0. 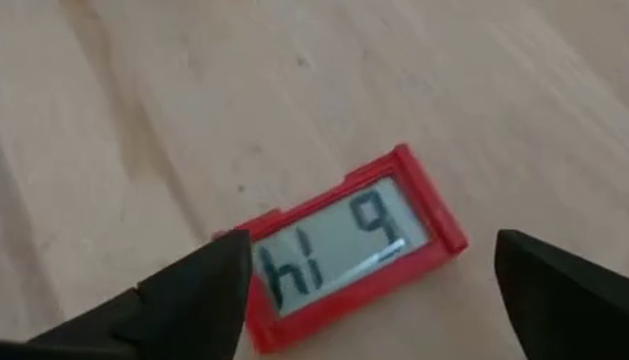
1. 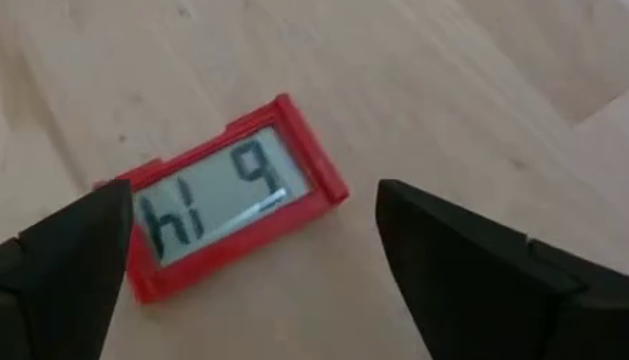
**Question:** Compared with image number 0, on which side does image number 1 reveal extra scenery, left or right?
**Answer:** right

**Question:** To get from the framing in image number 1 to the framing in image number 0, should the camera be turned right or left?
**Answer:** left

